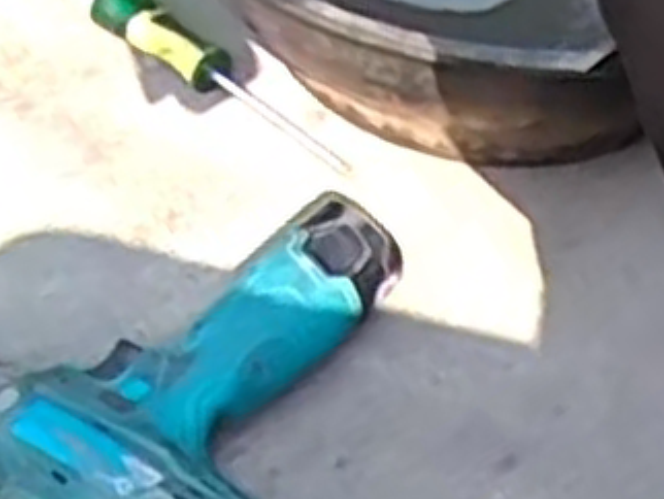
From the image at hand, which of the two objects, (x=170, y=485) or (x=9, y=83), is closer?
(x=170, y=485)

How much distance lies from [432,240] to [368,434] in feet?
0.341

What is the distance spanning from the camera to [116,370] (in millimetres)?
585

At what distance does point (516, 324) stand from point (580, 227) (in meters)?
0.068

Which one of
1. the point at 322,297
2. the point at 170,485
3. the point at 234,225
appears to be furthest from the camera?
the point at 234,225

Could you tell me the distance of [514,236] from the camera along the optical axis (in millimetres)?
664

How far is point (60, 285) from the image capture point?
0.648 metres

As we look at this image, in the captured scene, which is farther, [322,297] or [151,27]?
[151,27]

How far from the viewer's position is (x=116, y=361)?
23.18 inches

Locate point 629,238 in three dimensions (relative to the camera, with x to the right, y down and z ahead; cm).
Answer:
(13.9, -0.5, 68.0)

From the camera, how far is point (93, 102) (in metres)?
0.716

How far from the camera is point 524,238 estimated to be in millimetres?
664

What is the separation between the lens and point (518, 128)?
63.8 centimetres

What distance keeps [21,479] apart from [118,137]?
20.7 cm

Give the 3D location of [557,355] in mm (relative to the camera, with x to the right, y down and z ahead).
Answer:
(98, 46, 636)

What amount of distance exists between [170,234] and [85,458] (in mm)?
151

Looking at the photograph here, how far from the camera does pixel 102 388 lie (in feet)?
1.879

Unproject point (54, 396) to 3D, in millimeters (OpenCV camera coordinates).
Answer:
(-107, 57, 562)

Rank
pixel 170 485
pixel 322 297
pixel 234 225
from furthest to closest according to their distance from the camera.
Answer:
pixel 234 225, pixel 322 297, pixel 170 485

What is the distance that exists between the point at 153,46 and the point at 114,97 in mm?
32

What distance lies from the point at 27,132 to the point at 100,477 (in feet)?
0.730

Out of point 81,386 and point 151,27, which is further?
point 151,27

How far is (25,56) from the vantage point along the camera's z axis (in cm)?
72.8
